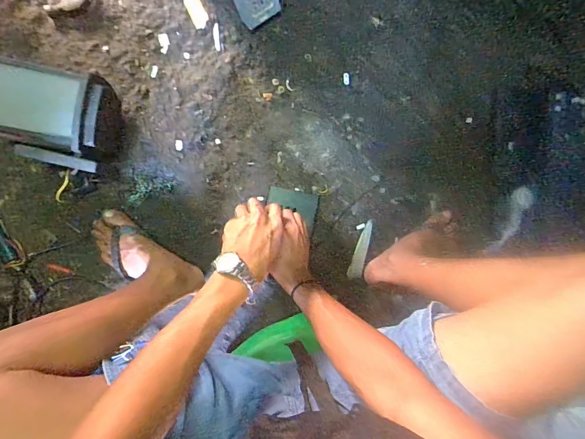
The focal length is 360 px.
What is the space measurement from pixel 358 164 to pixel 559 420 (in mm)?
610

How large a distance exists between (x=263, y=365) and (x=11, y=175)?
625 millimetres

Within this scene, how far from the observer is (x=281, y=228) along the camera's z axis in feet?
1.660

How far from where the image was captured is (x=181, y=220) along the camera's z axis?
791 millimetres

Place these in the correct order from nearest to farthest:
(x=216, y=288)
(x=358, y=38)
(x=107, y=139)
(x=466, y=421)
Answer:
(x=466, y=421) → (x=216, y=288) → (x=107, y=139) → (x=358, y=38)

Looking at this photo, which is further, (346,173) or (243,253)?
(346,173)

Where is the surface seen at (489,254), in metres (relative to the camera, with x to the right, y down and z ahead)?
(0.454, 0.081, 0.831)

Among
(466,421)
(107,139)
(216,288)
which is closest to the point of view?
(466,421)

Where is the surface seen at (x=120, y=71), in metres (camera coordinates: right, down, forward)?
(-0.361, -0.310, 0.753)

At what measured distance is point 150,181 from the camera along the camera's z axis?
0.772 meters

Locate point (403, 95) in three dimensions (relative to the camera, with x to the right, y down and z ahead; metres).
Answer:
(0.260, -0.289, 0.840)

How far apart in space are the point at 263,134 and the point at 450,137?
42.5cm

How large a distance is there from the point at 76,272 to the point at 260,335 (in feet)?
1.340

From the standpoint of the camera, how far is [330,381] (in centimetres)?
53.9

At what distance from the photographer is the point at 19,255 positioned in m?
0.721

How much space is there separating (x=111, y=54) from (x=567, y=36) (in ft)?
3.601

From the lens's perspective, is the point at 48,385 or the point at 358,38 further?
the point at 358,38

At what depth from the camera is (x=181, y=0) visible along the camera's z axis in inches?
30.55

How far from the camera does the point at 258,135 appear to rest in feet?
2.594

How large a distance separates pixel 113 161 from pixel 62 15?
0.313m

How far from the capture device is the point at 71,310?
0.505m

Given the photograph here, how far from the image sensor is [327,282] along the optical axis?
815 millimetres

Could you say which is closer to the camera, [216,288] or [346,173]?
[216,288]
